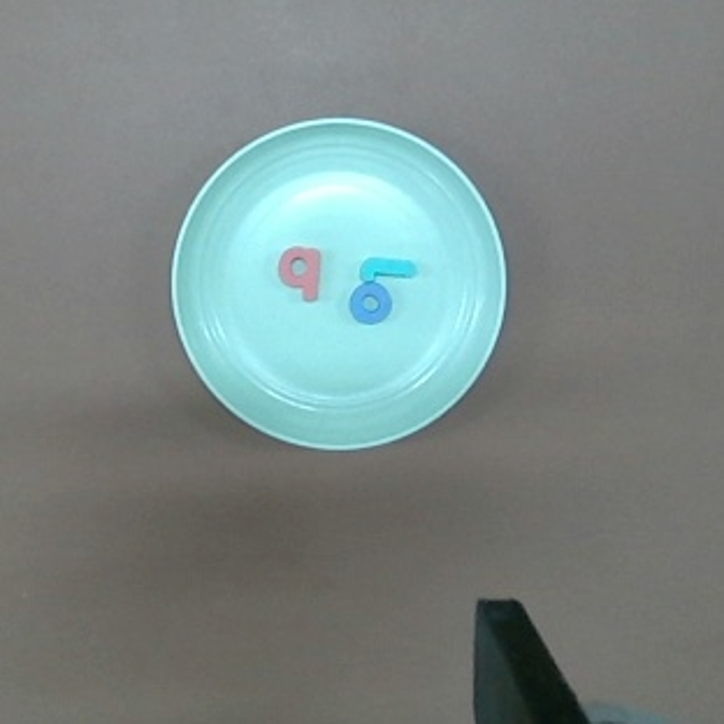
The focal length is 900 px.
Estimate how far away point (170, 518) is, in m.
0.573
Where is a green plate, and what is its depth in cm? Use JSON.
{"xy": [342, 281], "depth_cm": 55.1}
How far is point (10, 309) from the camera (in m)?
0.564
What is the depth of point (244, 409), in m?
0.542
